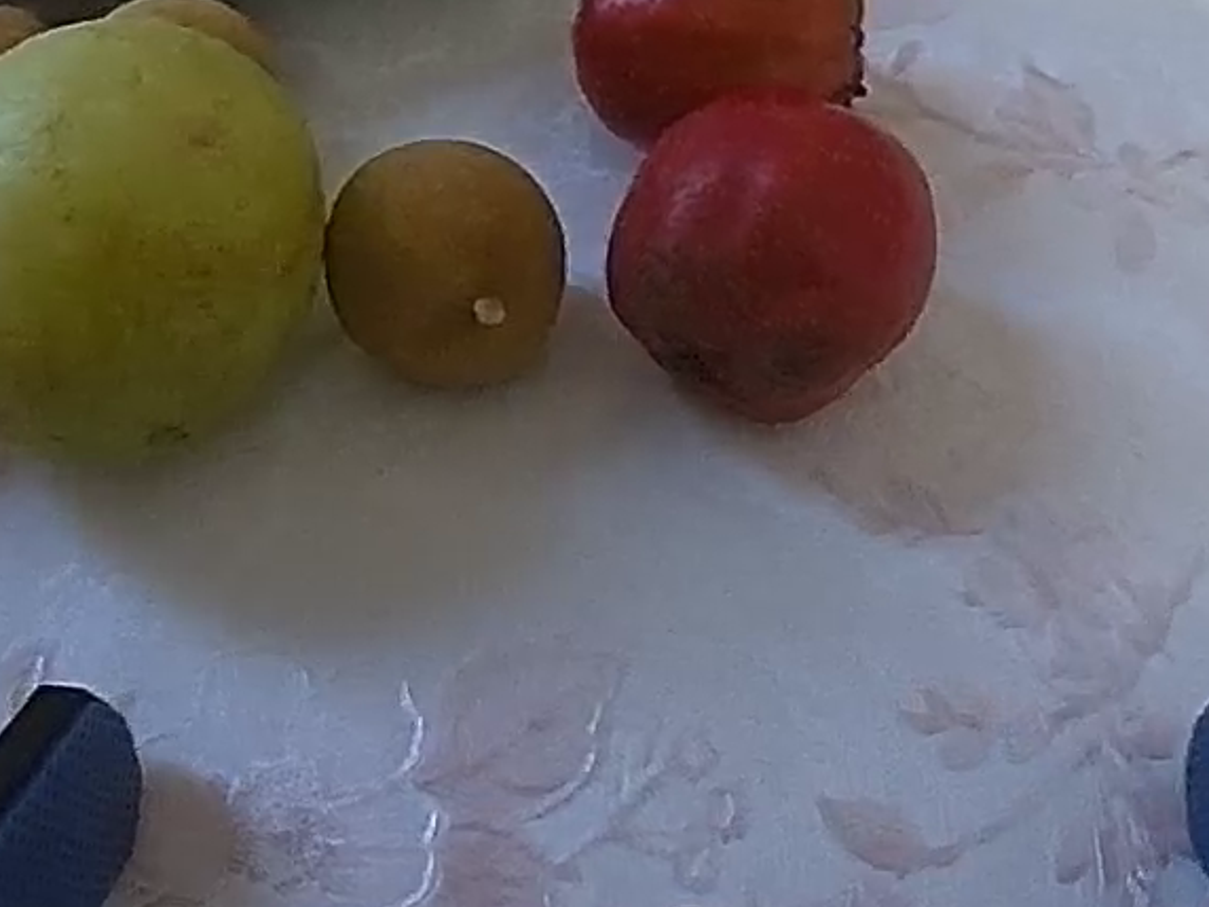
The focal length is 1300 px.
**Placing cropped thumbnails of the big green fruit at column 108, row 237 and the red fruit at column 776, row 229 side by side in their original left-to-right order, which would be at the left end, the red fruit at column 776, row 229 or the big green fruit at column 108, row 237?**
The big green fruit.

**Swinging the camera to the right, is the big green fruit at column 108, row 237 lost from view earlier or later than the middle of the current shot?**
Earlier.

